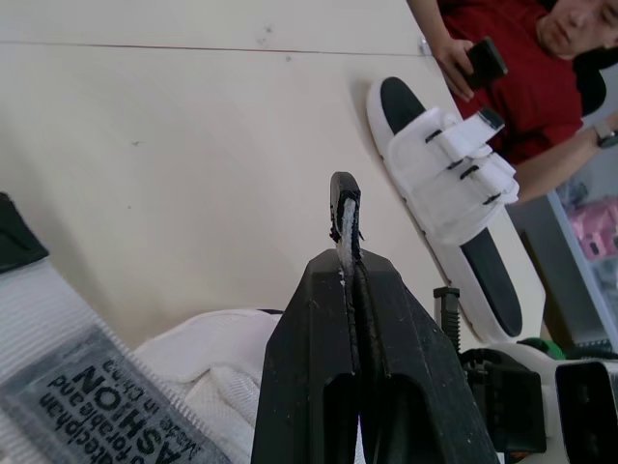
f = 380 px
> Distance of pixel (x=93, y=241) from the lens, in cm?
14.2 cm
> Camera-to-pixel (x=456, y=65) range, in cm?
75.2 cm
> Estimate how far from the lens pixel (x=204, y=143) is. (in cm)
19.4 cm
> From the camera, how far is pixel (x=603, y=367), in cm?
15.6 cm
> From where the camera sits, does pixel (x=43, y=368) lie nearer than pixel (x=230, y=186)? True or false?
true
> How far off is pixel (x=152, y=142) from whoever took this picture, in cm?
17.2 cm
